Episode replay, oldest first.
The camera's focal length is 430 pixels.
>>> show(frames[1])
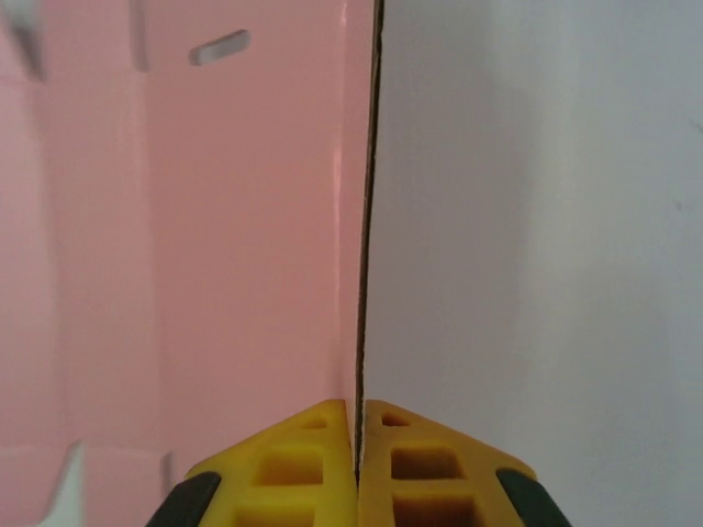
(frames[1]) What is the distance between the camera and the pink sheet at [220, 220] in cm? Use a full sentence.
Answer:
The camera sees the pink sheet at [220, 220] at a depth of 17.2 cm.
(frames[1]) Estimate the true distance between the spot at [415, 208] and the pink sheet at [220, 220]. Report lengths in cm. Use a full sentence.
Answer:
The distance of the spot at [415, 208] from the pink sheet at [220, 220] is about 8.3 cm.
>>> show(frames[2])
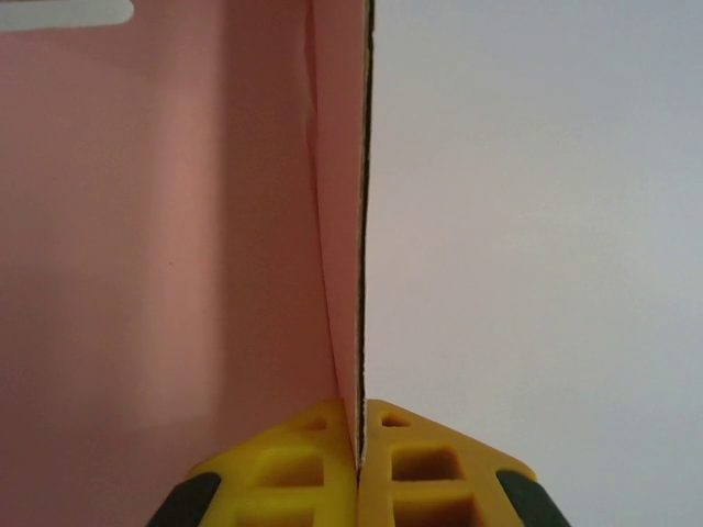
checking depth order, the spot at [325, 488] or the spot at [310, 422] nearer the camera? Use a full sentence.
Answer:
The spot at [325, 488] and the spot at [310, 422] differ in depth, and the closer of them is the spot at [325, 488].
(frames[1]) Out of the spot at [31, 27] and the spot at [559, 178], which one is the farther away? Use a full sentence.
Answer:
Between the spot at [31, 27] and the spot at [559, 178], the object deeper in the scene is the spot at [559, 178].
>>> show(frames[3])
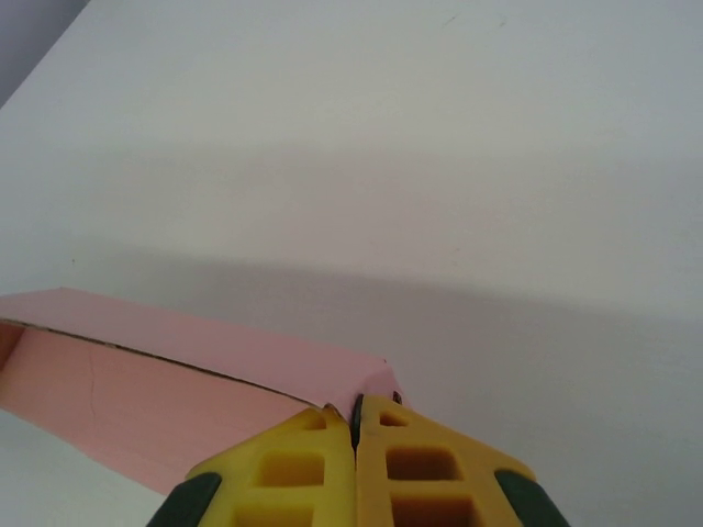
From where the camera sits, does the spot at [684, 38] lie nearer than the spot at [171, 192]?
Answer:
yes
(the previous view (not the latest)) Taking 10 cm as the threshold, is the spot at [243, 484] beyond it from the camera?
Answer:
no
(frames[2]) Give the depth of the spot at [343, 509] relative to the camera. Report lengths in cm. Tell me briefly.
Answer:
The depth of the spot at [343, 509] is 5.6 cm.
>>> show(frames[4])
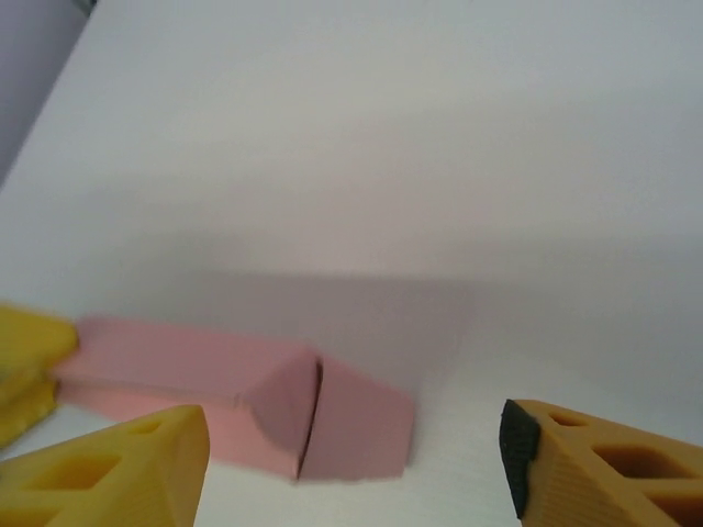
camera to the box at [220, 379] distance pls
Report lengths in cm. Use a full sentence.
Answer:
From the viewpoint of this photo, the box at [220, 379] is 14.1 cm away.
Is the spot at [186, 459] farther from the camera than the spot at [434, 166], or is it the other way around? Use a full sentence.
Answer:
Of the spot at [186, 459] and the spot at [434, 166], the one with the larger depth is the spot at [434, 166].
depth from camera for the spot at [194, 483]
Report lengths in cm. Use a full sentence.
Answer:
The picture puts the spot at [194, 483] at a depth of 8.8 cm.
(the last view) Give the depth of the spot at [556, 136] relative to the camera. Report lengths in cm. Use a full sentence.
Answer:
The distance between the camera and the spot at [556, 136] comes out to 26.5 cm.
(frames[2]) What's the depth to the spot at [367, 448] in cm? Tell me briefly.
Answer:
The camera depth at the spot at [367, 448] is 7.0 cm.
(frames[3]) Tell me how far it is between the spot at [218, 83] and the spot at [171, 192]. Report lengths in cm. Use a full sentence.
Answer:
The actual distance between the spot at [218, 83] and the spot at [171, 192] is close to 11.7 cm.
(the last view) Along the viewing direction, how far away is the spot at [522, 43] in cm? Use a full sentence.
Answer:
Seen from the camera, the spot at [522, 43] lies at a depth of 30.2 cm.
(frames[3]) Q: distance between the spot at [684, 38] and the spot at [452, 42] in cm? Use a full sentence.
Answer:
The direct distance between the spot at [684, 38] and the spot at [452, 42] works out to 13.9 cm.
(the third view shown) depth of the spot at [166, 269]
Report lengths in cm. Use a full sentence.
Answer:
Looking through the camera, the spot at [166, 269] is about 28.6 cm away.
